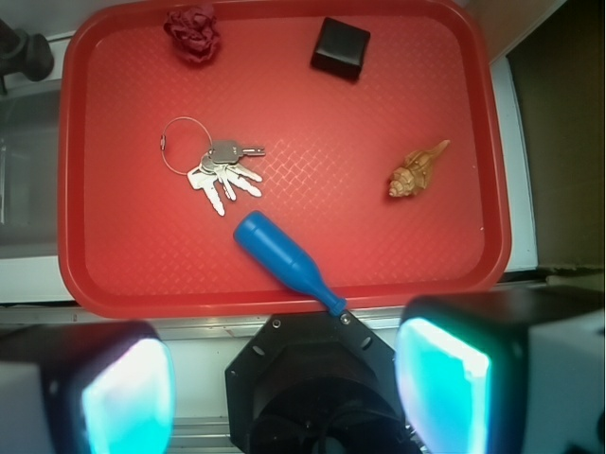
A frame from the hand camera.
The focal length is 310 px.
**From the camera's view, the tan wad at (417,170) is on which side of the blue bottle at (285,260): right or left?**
right

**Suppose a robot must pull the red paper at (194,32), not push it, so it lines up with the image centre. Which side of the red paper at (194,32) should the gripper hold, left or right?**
right

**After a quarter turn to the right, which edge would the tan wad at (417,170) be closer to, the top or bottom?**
bottom

